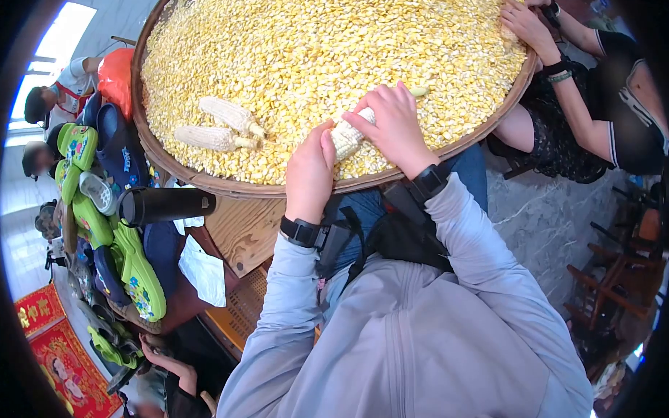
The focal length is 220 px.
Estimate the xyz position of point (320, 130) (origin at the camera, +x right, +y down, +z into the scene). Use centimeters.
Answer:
(-2.0, -11.3, 30.4)

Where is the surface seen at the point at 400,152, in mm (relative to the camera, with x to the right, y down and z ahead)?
(87, -75, 279)

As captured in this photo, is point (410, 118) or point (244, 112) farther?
point (244, 112)

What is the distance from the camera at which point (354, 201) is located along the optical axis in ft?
1.459

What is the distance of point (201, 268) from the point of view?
51.7 cm

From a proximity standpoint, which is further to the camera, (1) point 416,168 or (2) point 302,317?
(2) point 302,317

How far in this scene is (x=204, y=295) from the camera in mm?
520

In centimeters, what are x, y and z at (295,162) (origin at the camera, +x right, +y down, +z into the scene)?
(-5.6, -6.6, 30.8)

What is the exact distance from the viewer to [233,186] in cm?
36.8

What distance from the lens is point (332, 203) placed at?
45.1cm

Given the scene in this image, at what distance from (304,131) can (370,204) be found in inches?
7.94

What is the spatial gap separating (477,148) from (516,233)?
2.726 ft

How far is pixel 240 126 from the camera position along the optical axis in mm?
349

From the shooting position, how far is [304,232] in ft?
0.995

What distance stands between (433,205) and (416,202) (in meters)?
0.026

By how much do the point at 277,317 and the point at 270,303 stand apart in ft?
0.104

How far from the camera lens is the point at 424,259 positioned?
0.366m

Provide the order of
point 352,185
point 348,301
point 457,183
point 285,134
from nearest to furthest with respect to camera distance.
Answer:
point 457,183 → point 348,301 → point 352,185 → point 285,134

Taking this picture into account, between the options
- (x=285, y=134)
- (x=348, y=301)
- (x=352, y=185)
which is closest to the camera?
(x=348, y=301)

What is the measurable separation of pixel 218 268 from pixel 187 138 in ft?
1.064

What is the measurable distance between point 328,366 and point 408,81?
42.9 cm

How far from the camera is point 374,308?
296mm

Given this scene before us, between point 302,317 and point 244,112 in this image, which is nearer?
point 302,317
